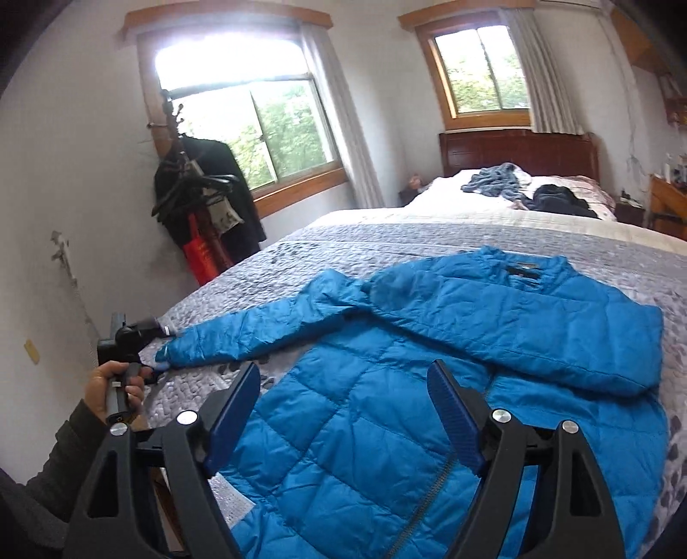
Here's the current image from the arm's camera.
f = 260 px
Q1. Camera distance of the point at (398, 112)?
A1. 2.58 metres

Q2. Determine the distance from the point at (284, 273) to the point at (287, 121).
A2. 1.77 metres

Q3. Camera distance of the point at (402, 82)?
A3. 2.30 metres

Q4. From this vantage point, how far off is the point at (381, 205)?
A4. 2.40 metres

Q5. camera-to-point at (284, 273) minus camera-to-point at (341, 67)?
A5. -1.12 metres

